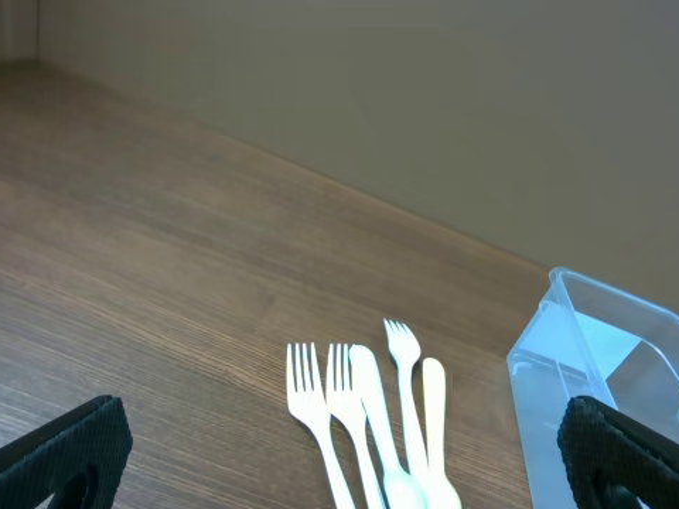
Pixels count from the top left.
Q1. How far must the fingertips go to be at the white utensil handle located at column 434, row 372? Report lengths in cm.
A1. 28.9cm

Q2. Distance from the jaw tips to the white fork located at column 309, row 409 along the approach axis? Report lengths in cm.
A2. 15.7cm

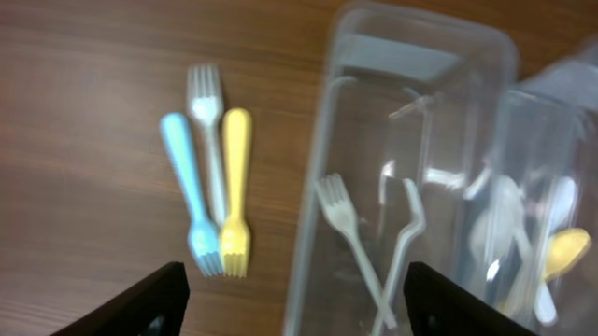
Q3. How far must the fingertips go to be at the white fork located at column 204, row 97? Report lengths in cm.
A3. 23.7cm

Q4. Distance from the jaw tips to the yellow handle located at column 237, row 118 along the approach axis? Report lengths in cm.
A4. 20.9cm

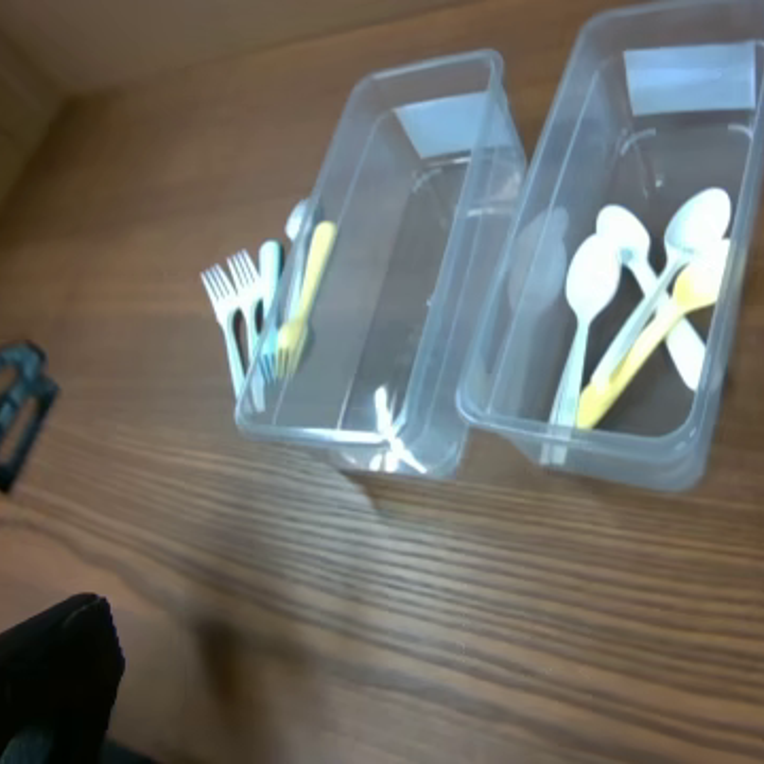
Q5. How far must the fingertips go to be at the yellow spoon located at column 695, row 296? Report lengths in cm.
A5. 39.1cm

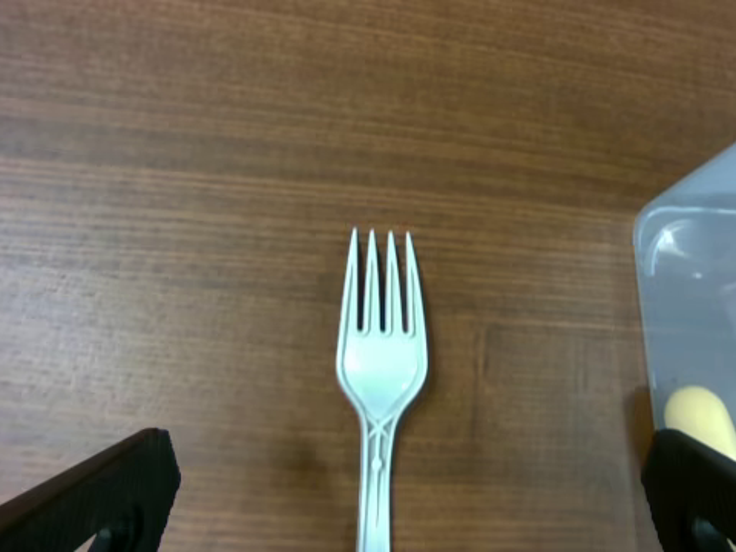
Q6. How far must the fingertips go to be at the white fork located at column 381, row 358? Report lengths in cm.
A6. 6.2cm

